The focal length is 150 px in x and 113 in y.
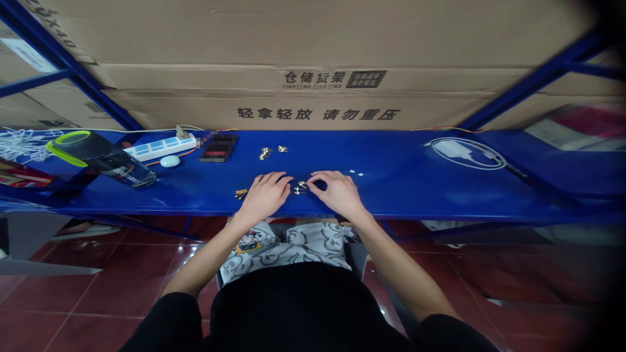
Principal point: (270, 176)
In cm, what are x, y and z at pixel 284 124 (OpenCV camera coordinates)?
(4.8, -23.6, 52.7)

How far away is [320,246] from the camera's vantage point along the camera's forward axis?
0.482m

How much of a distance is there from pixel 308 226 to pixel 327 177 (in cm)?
31.3

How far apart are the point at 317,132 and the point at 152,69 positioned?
1.686 feet

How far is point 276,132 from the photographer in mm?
579

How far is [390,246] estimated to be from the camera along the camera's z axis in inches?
11.00

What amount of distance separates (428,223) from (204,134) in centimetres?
153.6

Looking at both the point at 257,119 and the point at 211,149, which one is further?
the point at 257,119

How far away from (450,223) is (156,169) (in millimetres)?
1589

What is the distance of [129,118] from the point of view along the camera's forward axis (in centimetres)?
50.8

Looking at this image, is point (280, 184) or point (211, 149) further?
point (211, 149)

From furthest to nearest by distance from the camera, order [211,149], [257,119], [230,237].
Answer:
1. [257,119]
2. [211,149]
3. [230,237]

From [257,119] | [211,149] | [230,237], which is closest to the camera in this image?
[230,237]

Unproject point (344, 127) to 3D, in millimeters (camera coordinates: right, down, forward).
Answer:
(261, -228, 541)

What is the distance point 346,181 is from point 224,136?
1.304 ft

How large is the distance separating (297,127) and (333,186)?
34.8cm

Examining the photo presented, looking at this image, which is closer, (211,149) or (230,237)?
(230,237)

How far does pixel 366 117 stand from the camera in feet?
1.613

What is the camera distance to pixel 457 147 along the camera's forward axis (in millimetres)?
448

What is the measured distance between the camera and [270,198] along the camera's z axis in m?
0.312

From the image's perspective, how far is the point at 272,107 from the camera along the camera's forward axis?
1.509ft

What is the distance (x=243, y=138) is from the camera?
54.9 centimetres

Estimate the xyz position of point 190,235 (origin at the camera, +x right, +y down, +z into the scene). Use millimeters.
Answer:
(-493, 486, 959)
